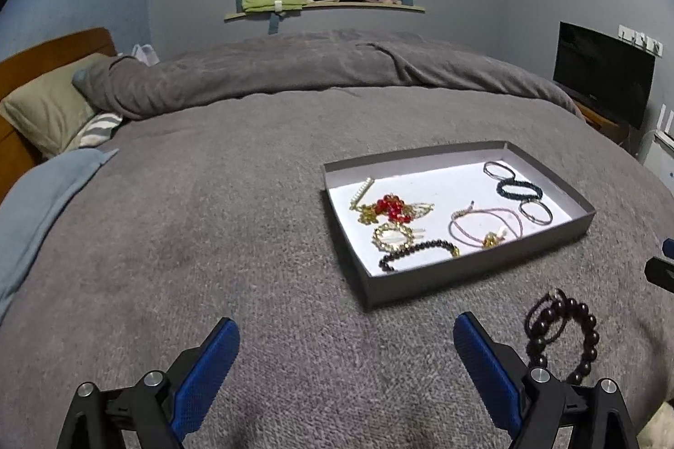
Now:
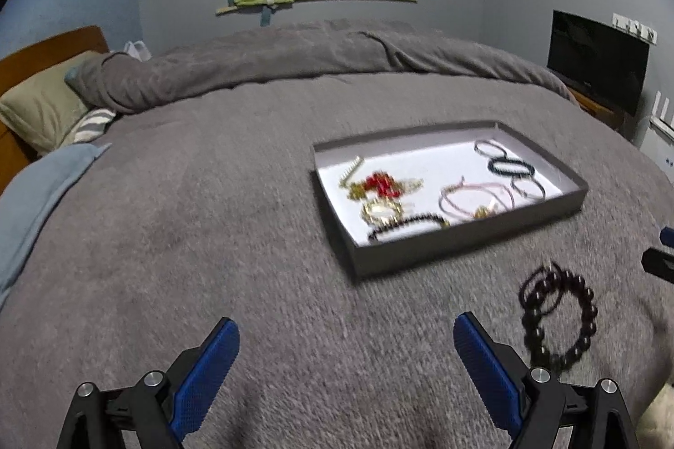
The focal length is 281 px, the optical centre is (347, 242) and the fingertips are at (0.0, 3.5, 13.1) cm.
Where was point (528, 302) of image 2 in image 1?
[533, 331]
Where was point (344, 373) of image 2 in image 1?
[356, 400]
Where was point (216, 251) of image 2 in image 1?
[227, 273]
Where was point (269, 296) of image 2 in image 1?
[282, 323]
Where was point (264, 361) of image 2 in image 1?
[278, 388]
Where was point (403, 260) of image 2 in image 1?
[413, 288]
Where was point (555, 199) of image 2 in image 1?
[562, 225]
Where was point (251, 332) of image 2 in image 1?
[265, 358]
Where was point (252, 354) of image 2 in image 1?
[267, 381]
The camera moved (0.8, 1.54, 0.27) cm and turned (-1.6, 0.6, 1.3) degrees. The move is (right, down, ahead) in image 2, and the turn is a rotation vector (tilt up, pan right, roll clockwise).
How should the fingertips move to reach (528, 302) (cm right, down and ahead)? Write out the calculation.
In image 1: (533, 331)
Lens distortion: too large to triangulate
Depth ≈ 17.3 cm
Right of the camera ≈ 13.4 cm
Down from the camera ≈ 4.5 cm
Offset = (right, down, depth) - fingertips = (13.4, 4.5, 17.3) - (0.0, 3.5, 13.1) = (13.4, 1.0, 4.2) cm
Between the fingers? no
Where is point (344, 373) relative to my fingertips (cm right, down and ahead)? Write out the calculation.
In image 1: (356, 400)
Lens distortion: too large to triangulate
Depth ≈ 15.5 cm
Right of the camera ≈ -0.2 cm
Down from the camera ≈ 7.8 cm
Offset = (right, down, depth) - fingertips = (-0.2, 7.8, 15.5) - (0.0, 3.5, 13.1) = (-0.2, 4.3, 2.4) cm
Between the fingers? no
